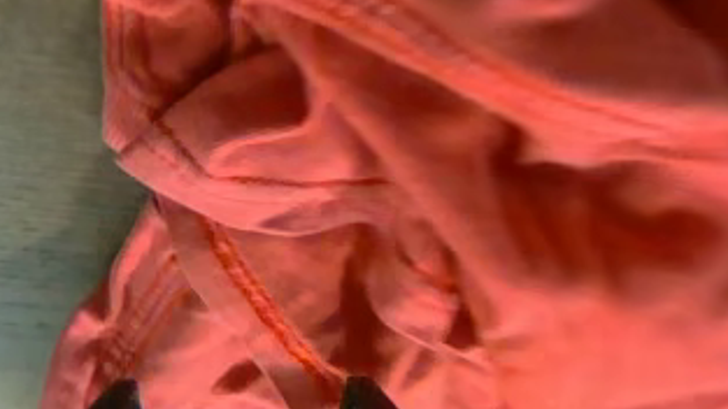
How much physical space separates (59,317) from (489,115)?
13.9cm

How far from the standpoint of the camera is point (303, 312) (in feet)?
0.572

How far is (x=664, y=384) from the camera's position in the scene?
0.174 m

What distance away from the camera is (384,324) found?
0.179 metres

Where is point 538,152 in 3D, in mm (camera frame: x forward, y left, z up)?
(141, -30, 10)

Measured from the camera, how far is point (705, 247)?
167 millimetres

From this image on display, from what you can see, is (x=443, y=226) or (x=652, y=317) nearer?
(x=443, y=226)

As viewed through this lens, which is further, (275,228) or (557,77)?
(275,228)

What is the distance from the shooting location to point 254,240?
168mm

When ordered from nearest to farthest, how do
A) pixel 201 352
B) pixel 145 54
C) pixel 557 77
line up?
pixel 557 77
pixel 145 54
pixel 201 352

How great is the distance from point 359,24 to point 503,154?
1.48 inches

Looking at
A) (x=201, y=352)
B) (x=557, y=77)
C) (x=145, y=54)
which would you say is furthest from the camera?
(x=201, y=352)

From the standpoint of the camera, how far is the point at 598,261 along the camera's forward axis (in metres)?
0.153

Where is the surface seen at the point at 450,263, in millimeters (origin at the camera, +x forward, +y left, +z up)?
(163, -17, -12)

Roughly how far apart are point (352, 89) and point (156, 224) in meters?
0.068

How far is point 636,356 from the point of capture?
0.164m

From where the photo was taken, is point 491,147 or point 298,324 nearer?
point 491,147

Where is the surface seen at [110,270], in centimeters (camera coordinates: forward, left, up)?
(18.7, 6.5, -1.7)

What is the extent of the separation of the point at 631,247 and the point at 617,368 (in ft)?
0.085

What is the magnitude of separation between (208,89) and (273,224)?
0.033 m

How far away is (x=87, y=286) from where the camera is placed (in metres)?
0.205

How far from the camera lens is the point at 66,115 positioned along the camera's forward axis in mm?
176
